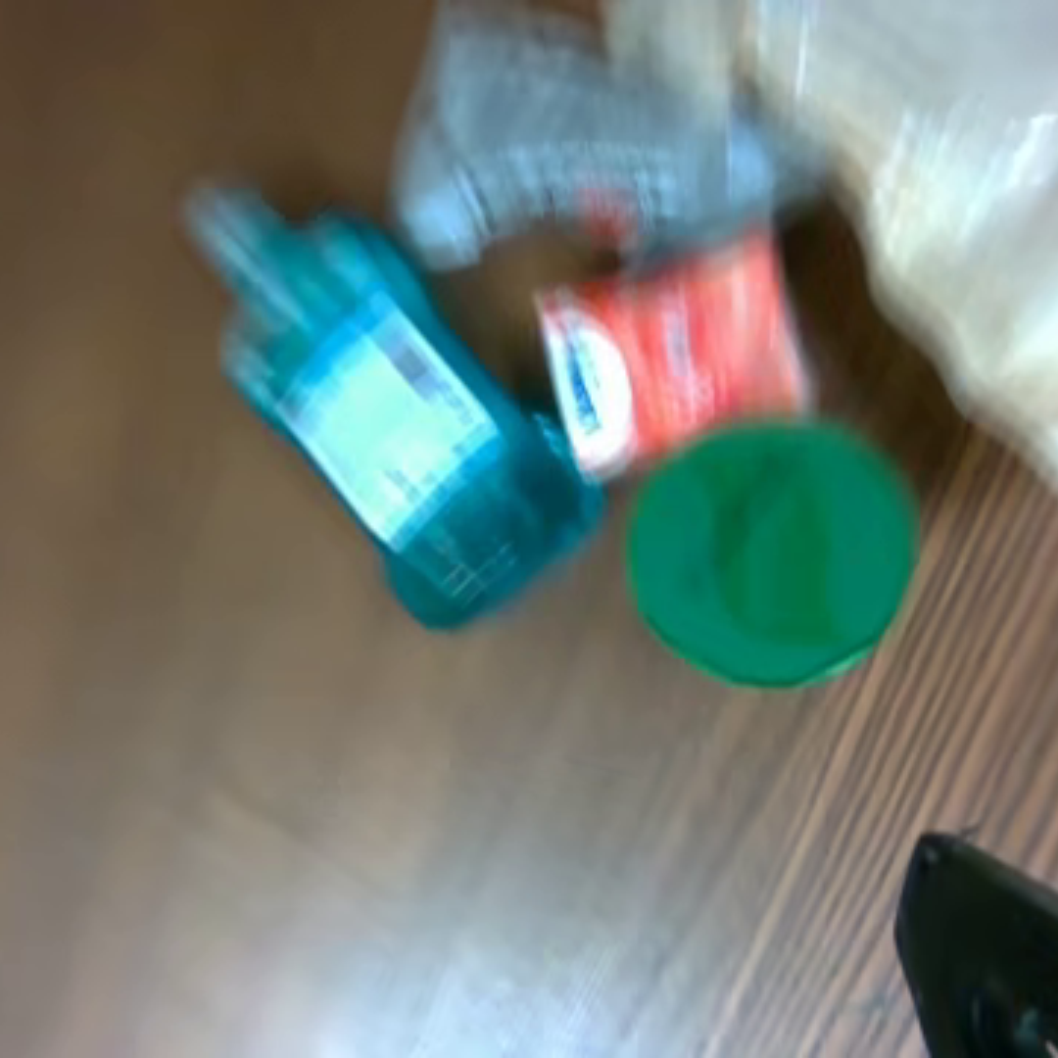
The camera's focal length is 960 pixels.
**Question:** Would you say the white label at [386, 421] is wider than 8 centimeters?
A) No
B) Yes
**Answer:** A

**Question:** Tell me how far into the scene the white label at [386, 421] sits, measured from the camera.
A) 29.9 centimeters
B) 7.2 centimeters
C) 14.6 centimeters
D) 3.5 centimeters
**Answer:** A

